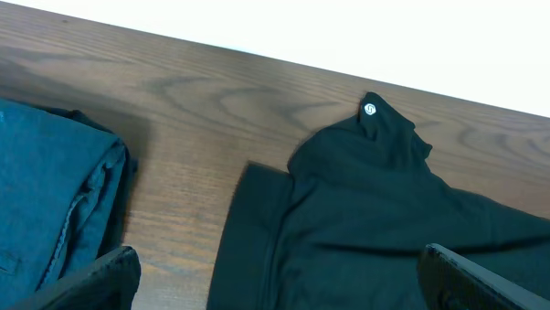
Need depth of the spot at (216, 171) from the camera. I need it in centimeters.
41.7 centimeters

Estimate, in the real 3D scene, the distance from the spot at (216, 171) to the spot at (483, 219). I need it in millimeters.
447 millimeters

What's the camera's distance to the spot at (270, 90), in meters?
0.488 meters

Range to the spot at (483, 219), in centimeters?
48.8 centimeters

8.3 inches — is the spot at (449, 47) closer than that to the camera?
nope

